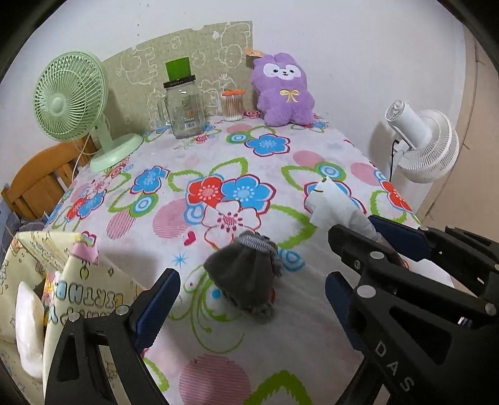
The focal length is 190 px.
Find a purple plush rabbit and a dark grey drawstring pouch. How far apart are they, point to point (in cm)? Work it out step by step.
Purple plush rabbit: at (284, 100), depth ~ 35.5 cm
Dark grey drawstring pouch: at (245, 267), depth ~ 13.6 cm
Difference in the image plane ~ 30.1 cm
Depth difference = 35.5 - 13.6 = 21.9 cm
Distance = sqrt(difference in the image plane**2 + depth difference**2) = sqrt(30.1**2 + 21.9**2) = 37.2 cm
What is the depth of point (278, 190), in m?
0.243
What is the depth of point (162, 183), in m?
0.277
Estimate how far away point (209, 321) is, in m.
0.141
